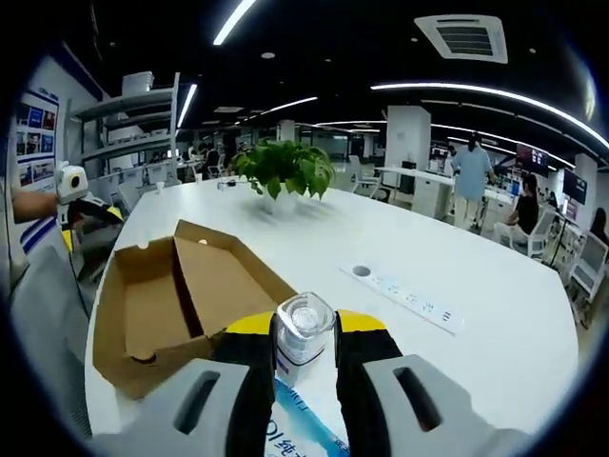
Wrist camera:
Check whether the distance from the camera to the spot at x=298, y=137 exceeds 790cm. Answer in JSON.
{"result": false}

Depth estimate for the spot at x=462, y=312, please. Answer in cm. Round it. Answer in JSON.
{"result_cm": 27}

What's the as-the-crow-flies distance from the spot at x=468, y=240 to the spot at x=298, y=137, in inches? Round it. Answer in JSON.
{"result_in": 235}

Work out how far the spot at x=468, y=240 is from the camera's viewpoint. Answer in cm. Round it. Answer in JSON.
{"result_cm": 56}

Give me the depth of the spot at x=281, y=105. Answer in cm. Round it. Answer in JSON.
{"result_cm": 523}

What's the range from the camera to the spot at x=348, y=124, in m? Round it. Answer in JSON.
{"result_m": 5.51}

